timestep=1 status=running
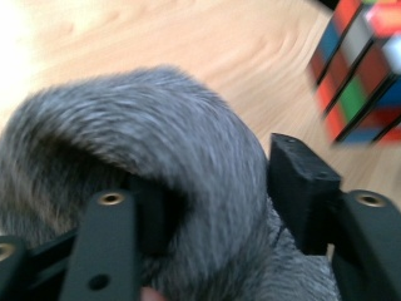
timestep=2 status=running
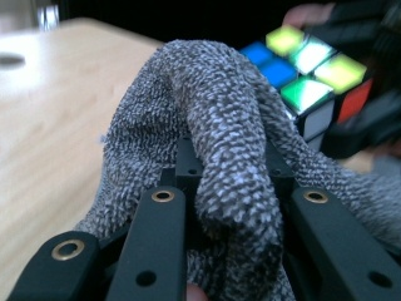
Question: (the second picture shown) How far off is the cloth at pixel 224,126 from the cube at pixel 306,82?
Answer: ~5.9 centimeters

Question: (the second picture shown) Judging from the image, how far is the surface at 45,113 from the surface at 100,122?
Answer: Looks like 6.3 centimeters.

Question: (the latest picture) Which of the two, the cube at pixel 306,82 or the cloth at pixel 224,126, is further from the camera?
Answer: I'd go with the cube.

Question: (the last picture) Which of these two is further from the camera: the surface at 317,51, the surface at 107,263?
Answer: The surface at 317,51 is deeper.

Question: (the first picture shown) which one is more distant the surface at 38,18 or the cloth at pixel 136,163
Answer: The surface at 38,18 is farther.

